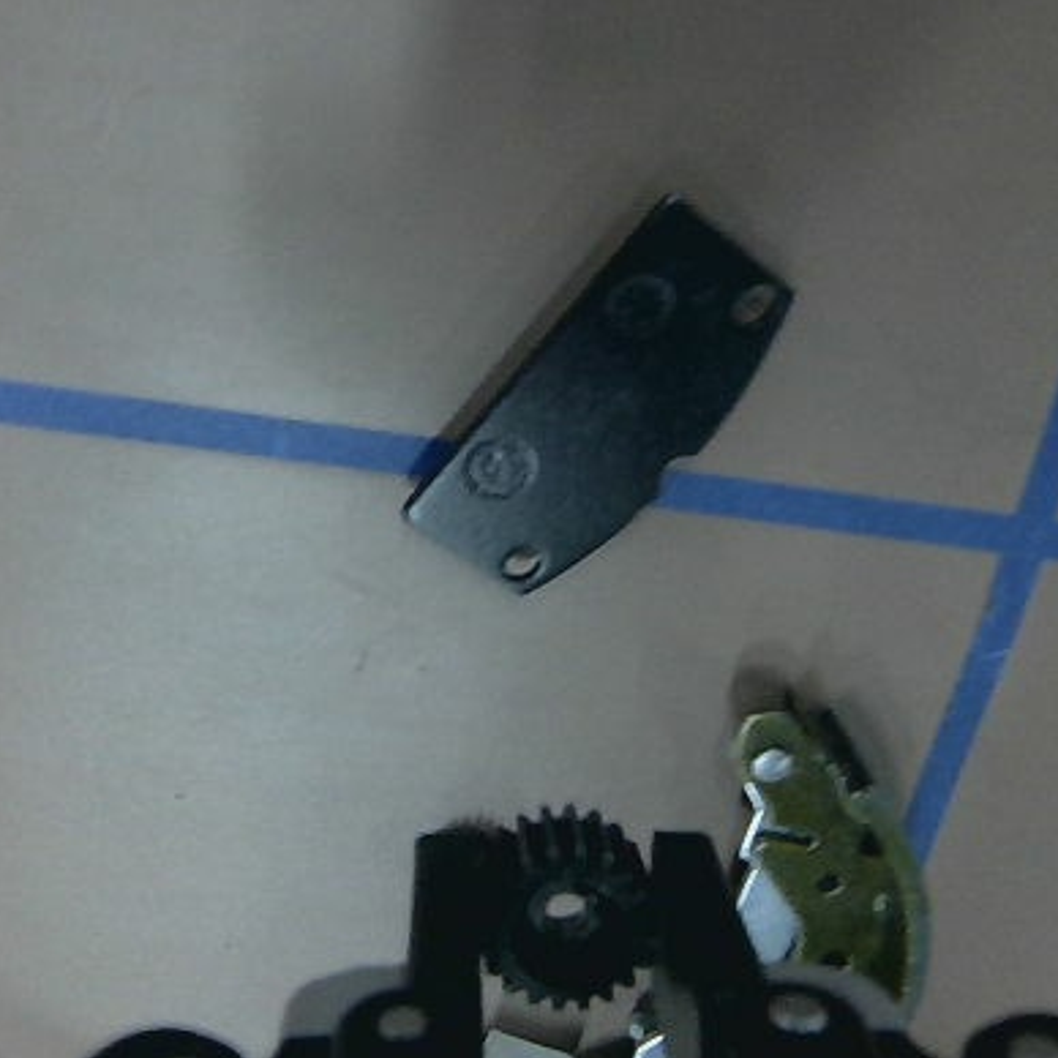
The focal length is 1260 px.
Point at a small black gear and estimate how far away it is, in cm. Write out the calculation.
Position in the image: (576, 931)
Endpoints: (563, 1005), (587, 813)
Span in the image = sqrt((587 - 563)^2 + (1005 - 813)^2) = 193 px
Actual span: about 2.3 cm
Depth = focal length * actual span / span in the image = 1260 * 2.3 / 193 = 15.0 cm
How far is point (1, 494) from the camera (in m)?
0.273
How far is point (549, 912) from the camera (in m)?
0.155
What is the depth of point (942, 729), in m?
0.312
